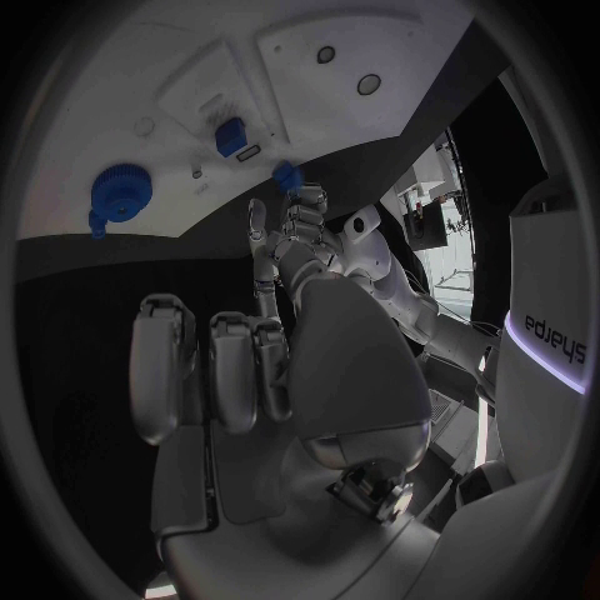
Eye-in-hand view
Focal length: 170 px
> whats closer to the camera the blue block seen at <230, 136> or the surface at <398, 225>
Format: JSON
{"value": "blue block seen at <230, 136>"}
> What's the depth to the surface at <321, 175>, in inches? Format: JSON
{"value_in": 10.4}
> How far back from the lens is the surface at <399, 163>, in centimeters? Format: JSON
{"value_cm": 26.8}
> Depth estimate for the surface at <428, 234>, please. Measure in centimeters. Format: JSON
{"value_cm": 129.7}
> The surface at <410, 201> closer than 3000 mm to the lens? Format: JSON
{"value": true}
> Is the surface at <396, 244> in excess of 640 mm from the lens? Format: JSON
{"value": true}
